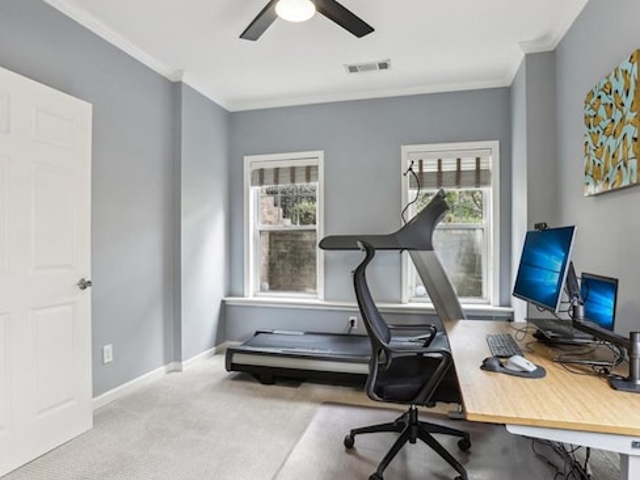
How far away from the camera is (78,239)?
2413mm

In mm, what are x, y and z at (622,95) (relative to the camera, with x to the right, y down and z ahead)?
(1456, -696, 1886)

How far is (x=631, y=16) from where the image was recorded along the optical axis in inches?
74.5

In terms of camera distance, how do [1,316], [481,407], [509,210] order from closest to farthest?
1. [481,407]
2. [1,316]
3. [509,210]

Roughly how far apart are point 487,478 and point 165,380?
8.42ft

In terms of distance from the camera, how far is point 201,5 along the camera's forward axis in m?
2.53

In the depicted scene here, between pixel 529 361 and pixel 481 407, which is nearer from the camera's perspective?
pixel 481 407

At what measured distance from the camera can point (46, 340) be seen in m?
2.19

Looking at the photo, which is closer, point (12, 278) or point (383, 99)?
point (12, 278)

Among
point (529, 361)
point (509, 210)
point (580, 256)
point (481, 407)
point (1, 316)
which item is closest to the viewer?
point (481, 407)

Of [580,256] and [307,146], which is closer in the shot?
[580,256]

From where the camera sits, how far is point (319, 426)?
2.49m

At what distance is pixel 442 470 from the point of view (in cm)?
200

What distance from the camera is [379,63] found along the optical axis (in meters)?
3.37

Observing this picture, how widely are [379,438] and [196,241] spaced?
2455 mm

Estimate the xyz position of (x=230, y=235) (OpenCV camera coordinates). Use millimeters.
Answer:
(-1039, -49, 4418)

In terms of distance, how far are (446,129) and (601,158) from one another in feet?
6.17

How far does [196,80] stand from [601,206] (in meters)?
3.44

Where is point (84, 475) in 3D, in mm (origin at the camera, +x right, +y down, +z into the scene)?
(-1225, 1226, 1947)

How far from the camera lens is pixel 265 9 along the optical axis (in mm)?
2151

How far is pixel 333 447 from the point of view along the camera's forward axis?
2227 millimetres

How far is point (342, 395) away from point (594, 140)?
7.90ft

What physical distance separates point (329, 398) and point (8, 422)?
201 cm
